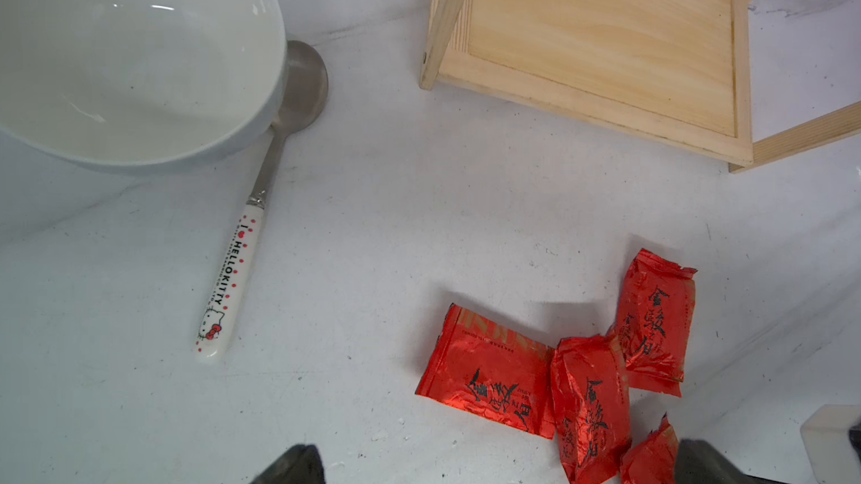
(1) How should the TCP move, along its own three axes, to reach the spoon at [306, 72] (mm)? Roughly is fine.
Solution: Left: 105 mm / up: 72 mm / forward: 179 mm
(2) How big is the sideways gap from the hand to the white bowl at [108, 32], and which way (mm)? Roughly is fine.
Solution: Left: 194 mm
(3) I need to line up with the red tea bag at [654, 315]. How far sideways (mm)? Roughly is fine.
Solution: Right: 124 mm
(4) Estimate the distance from the fingertips to the red packet at [486, 374]. Answer in mm. Roughly is fine.
Solution: About 140 mm
